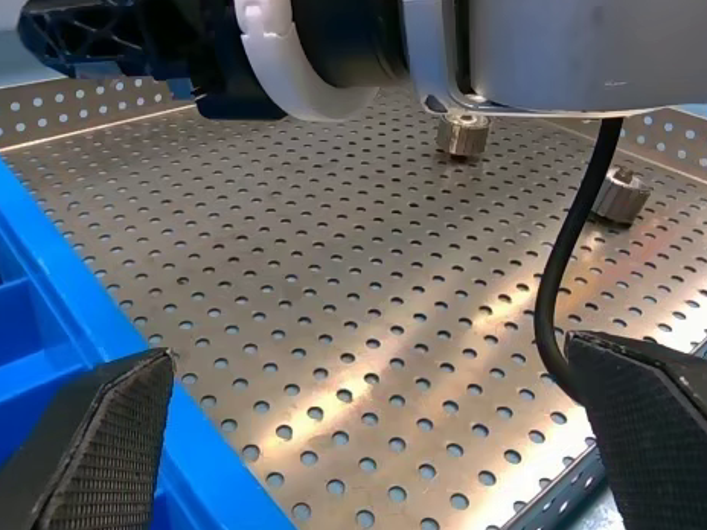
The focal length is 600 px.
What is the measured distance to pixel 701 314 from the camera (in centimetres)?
31.4

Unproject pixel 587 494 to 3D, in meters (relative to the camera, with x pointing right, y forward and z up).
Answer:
(0.082, 0.214, -0.081)

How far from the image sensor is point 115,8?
136 mm

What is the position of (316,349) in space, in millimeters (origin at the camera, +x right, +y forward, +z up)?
(-16, 262, -37)

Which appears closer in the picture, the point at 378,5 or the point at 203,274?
the point at 378,5

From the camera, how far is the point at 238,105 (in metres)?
0.14

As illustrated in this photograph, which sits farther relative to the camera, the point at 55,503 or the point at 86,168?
the point at 86,168

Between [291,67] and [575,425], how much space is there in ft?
0.61

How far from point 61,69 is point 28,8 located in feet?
0.06

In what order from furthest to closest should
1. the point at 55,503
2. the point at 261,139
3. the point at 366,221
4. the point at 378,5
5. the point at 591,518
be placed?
1. the point at 261,139
2. the point at 366,221
3. the point at 591,518
4. the point at 378,5
5. the point at 55,503

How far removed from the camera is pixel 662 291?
328mm

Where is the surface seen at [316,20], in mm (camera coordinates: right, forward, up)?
(-8, 121, 49)

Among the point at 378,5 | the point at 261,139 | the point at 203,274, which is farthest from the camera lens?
the point at 261,139

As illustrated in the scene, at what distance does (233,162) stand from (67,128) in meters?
0.13

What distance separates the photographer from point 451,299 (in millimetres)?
301

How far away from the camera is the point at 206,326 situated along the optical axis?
10.55 inches

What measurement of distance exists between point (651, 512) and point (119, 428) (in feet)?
0.24

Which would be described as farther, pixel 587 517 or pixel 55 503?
pixel 587 517

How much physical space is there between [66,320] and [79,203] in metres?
0.18

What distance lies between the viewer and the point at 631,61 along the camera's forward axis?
0.321 feet

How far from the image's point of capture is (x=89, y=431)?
0.07 metres

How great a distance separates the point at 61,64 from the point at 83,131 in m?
0.30

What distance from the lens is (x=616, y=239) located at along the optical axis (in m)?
0.37
